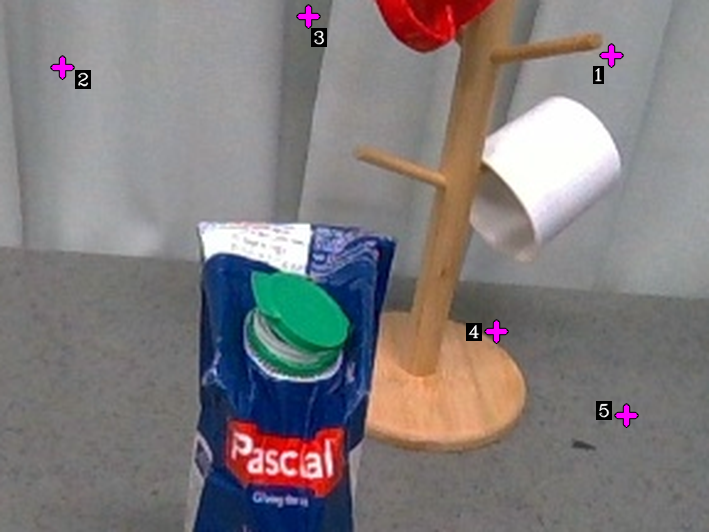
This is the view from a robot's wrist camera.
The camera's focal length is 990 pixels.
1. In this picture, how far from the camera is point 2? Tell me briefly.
It's roughly 65.4 cm from the lens.
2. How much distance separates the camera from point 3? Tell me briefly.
Looks like 65.0 cm.
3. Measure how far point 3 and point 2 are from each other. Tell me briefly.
About 16.7 cm apart.
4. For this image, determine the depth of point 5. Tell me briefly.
Roughly 62.0 cm from the viewpoint.
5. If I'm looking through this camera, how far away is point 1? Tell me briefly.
The depth is 65.8 cm.
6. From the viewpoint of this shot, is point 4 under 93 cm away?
Yes
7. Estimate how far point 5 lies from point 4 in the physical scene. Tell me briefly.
~10.6 cm
